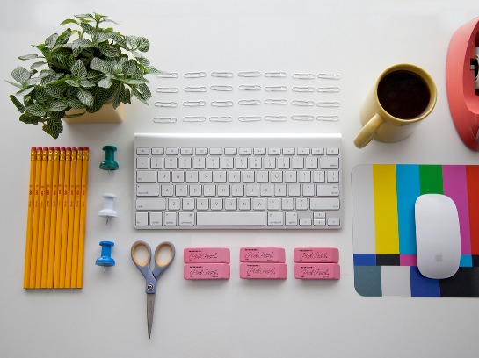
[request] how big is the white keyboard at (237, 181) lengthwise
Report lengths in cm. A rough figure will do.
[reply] ~28 centimetres
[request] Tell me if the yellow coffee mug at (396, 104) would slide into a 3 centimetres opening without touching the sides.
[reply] no
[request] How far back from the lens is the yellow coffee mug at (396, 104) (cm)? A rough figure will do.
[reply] ~79 centimetres
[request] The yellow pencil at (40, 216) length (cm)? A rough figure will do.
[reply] ~19 centimetres
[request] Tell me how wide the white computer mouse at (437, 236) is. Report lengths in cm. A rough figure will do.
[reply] ~6 centimetres
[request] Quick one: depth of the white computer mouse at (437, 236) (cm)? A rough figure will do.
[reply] ~80 centimetres
